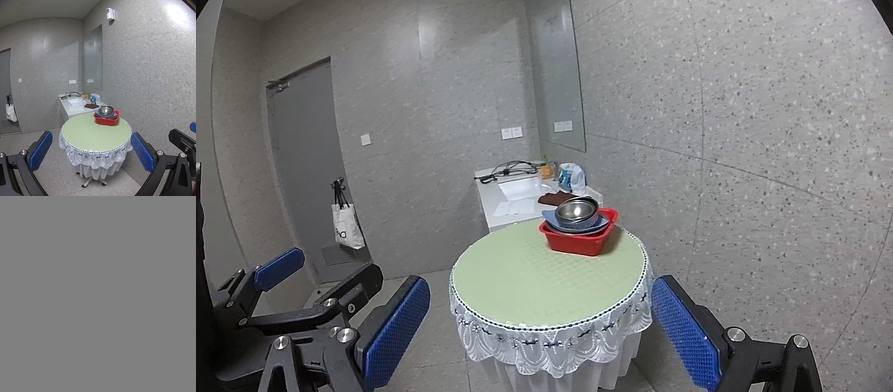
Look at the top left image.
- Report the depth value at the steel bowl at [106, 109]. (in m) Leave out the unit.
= 0.919
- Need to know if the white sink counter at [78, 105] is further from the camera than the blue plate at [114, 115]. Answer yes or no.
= yes
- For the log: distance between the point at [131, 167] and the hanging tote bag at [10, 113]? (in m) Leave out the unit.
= 2.569
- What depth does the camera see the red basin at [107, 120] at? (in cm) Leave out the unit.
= 83.0
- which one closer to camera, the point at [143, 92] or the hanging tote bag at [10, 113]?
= point at [143, 92]
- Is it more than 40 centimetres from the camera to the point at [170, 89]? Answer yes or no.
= yes
